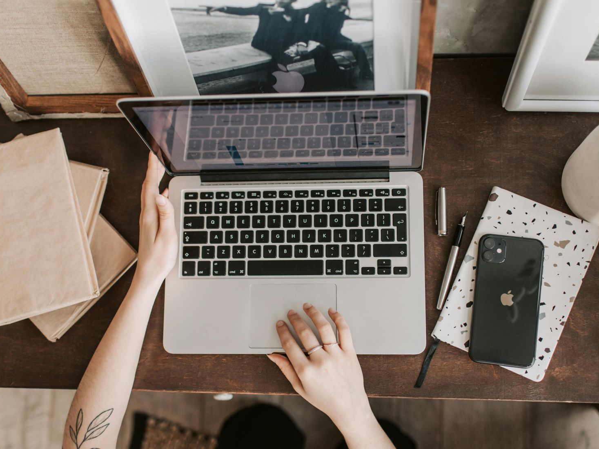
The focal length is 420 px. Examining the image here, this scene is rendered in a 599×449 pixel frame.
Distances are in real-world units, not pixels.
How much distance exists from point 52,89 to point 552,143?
900 millimetres

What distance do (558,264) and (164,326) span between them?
0.67 metres

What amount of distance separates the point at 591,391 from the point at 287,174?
1.98 ft

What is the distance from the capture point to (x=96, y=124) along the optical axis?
2.69ft

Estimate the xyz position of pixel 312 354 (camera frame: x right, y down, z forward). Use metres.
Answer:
(0.02, 0.21, 0.69)

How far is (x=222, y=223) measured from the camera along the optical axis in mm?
750

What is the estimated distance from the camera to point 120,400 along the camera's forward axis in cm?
71

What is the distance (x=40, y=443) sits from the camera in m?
1.42

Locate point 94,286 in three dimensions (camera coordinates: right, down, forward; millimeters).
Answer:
(-346, 105, 715)

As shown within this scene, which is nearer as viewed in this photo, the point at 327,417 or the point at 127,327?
the point at 127,327

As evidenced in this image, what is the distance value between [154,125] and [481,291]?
1.92 ft

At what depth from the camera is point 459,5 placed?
678 mm

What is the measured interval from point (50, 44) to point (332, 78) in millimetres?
450

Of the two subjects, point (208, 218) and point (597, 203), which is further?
point (208, 218)

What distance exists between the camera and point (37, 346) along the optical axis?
0.76 meters

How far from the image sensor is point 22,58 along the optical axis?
699mm

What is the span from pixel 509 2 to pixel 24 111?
2.86 ft

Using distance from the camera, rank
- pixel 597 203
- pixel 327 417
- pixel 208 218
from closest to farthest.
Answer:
1. pixel 597 203
2. pixel 208 218
3. pixel 327 417

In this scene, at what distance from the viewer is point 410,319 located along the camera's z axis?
70 centimetres

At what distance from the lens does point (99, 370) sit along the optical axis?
0.69 meters

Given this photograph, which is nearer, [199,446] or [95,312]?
[95,312]

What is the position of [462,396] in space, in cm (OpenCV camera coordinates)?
(26, 28, 69)

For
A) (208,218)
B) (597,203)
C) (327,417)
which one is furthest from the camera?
(327,417)
